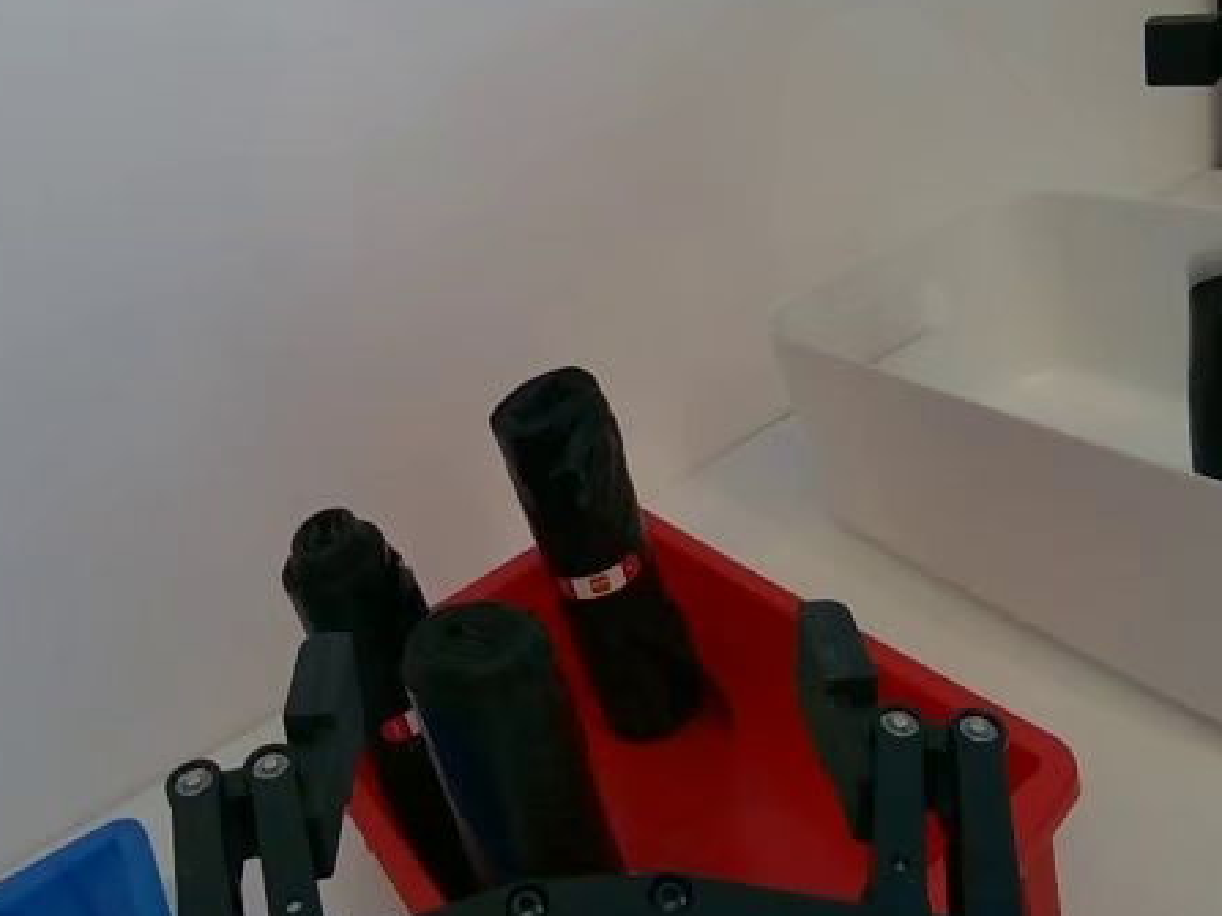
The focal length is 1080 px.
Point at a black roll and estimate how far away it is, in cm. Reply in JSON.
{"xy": [507, 736], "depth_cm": 27.5}
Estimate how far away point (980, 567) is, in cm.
46.0
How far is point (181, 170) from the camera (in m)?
0.48
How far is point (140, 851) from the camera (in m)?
0.38
